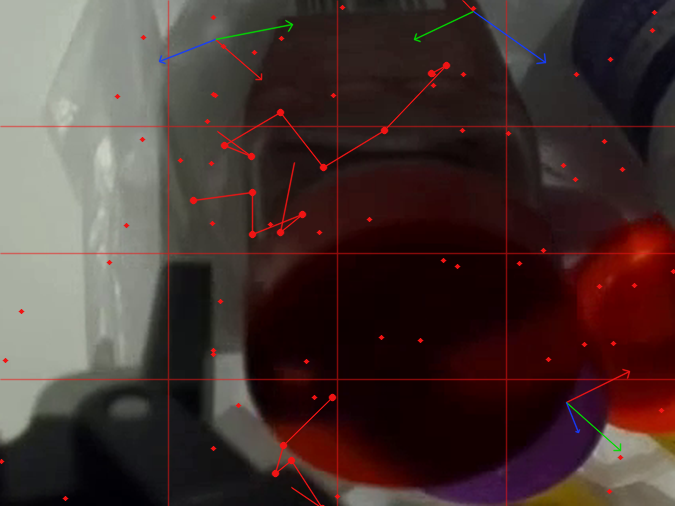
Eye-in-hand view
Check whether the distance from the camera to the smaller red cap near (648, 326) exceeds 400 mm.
no
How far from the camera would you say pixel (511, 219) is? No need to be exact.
147 mm.
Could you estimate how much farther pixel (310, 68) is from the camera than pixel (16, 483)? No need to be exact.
I'd say 64 mm.
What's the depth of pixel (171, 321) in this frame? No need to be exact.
It's 141 mm away.
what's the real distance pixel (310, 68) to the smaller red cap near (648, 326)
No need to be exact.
106 mm
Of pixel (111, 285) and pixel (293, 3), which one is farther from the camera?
Pixel (111, 285) is more distant.
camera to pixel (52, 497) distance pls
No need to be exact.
Roughly 113 mm.
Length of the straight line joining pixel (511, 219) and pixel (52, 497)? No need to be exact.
66 mm
